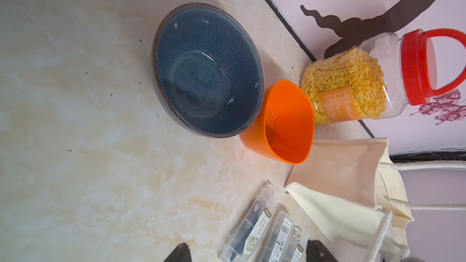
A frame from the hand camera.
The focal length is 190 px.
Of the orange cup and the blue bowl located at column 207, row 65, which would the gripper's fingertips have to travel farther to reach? orange cup
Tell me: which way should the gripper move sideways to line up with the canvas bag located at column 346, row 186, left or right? right
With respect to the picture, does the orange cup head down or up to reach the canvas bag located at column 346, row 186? down
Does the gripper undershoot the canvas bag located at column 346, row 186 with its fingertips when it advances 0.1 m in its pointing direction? Yes.
